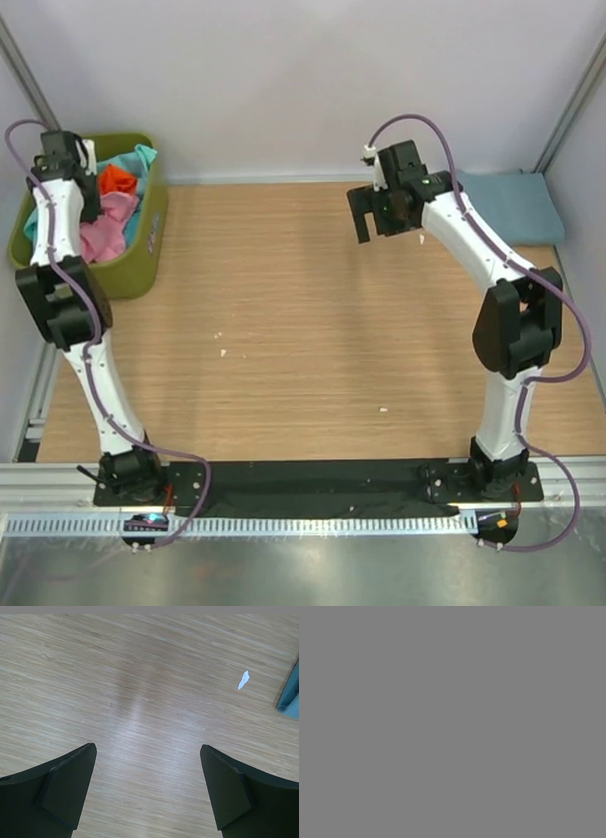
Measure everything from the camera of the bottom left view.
Which of these two is further from the camera: the spot at pixel (43, 796), the small white scrap @ (243, 679)?
Options: the spot at pixel (43, 796) | the small white scrap @ (243, 679)
-> the small white scrap @ (243, 679)
At what distance from the camera does the spot at pixel (104, 792) appear?
Options: 32.2 cm | 94.2 cm | 161.2 cm | 55.0 cm
-> 32.2 cm
Is distance camera to the spot at pixel (43, 777) smaller than 10 cm?
Options: No | Yes
-> Yes
Could you estimate how far the spot at pixel (172, 767) is from the camera?
Options: 18.8 cm | 31.1 cm
-> 31.1 cm
Tell me the distance from the viewpoint to the spot at pixel (132, 750).
Options: 30.2 cm | 17.8 cm
-> 30.2 cm
Estimate depth: the spot at pixel (42, 685).
Options: 53.6 cm | 104.0 cm | 27.6 cm
-> 27.6 cm
Would you say the spot at pixel (201, 803) lies more than 18 cm from where the camera is?
Options: No | Yes
-> Yes
